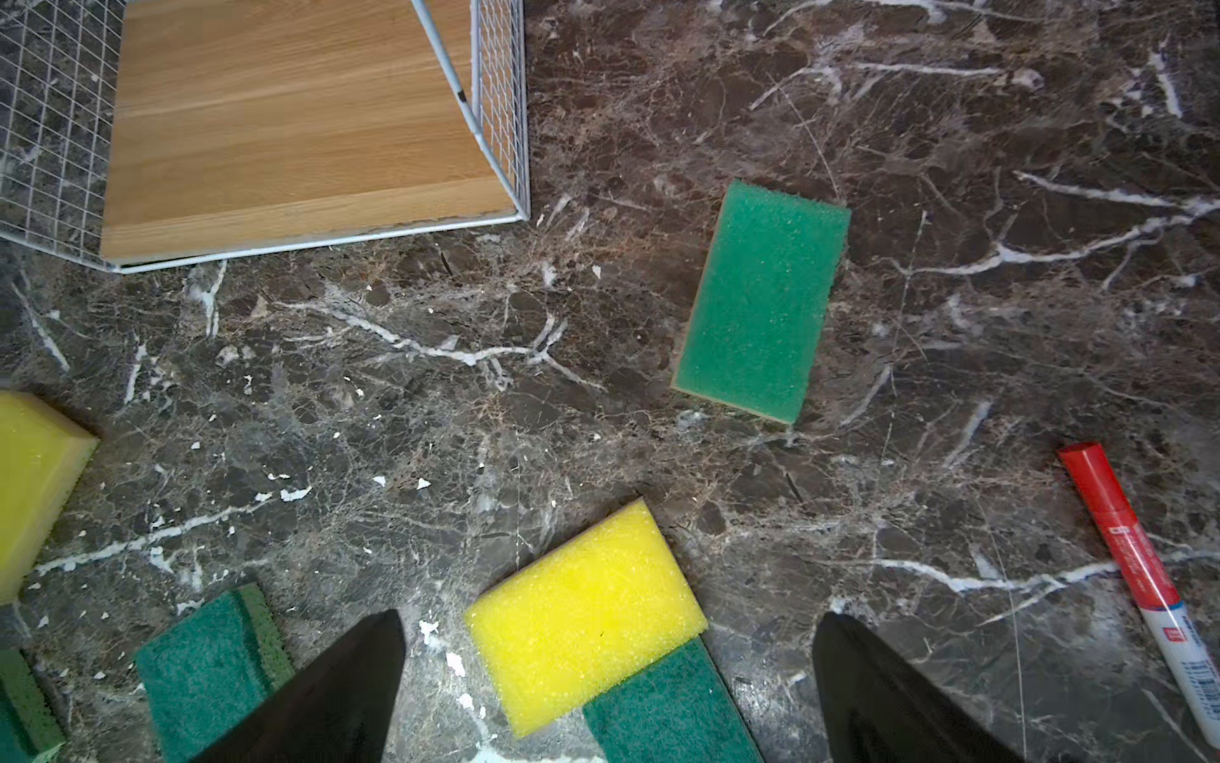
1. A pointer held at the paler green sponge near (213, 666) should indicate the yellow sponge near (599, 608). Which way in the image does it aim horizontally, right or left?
Right.
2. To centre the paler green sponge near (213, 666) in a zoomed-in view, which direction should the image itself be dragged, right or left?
Right.
